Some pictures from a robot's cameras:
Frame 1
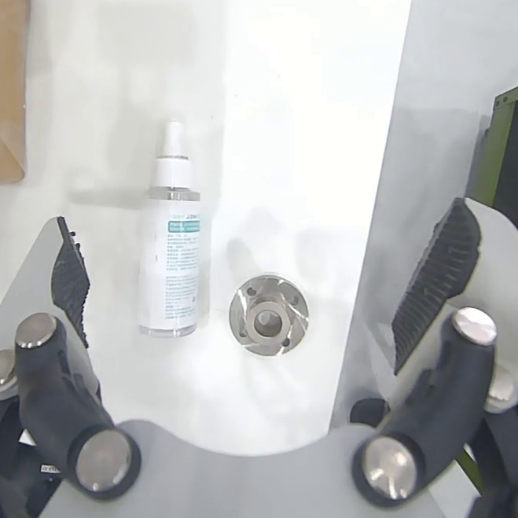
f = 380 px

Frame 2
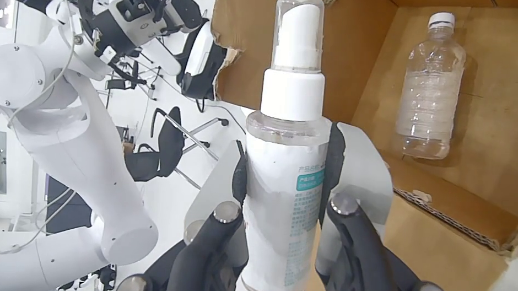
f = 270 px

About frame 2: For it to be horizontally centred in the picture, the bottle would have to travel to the left.
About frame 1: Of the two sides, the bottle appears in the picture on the left.
